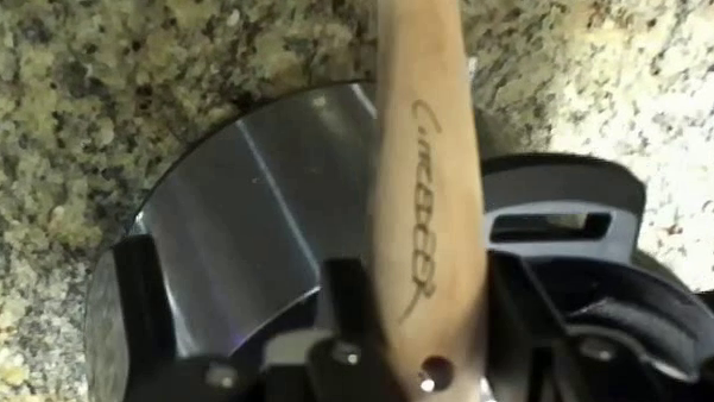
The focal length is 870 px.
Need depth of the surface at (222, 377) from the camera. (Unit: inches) 4.6 in
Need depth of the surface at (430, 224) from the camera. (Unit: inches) 6.3 in
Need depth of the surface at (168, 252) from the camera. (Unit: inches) 13.5 in
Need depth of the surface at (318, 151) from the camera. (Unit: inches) 13.6 in
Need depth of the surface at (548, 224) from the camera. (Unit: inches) 10.9 in
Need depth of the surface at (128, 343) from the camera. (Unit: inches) 12.0 in
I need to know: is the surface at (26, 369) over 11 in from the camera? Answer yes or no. yes
